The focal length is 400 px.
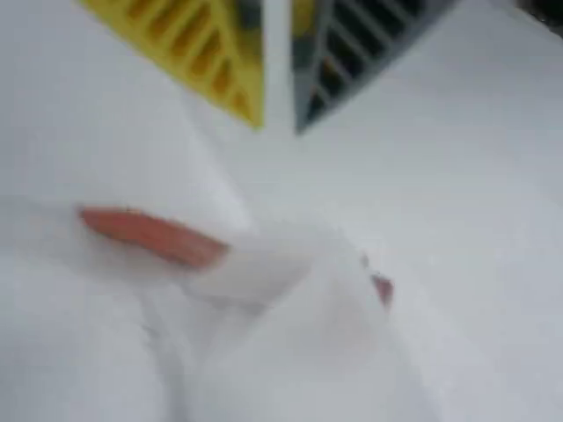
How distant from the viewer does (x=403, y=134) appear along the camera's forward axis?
0.183 metres

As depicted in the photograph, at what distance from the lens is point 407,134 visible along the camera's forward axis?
0.602 ft

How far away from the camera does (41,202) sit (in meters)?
0.205

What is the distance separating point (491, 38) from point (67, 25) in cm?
17.3

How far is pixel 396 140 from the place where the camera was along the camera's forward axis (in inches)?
7.28

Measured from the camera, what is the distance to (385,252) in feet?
0.708

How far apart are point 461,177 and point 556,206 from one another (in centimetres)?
5.1

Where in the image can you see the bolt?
[149,237]

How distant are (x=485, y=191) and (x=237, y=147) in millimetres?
121

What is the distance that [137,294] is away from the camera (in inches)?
8.27

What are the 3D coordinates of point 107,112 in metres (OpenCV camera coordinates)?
(-0.075, -0.042, 0.184)

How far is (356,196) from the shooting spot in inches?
7.89

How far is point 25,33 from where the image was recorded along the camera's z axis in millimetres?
167

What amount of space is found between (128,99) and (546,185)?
0.199 m

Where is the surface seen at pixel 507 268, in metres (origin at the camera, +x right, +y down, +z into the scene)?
(0.126, 0.034, 0.216)
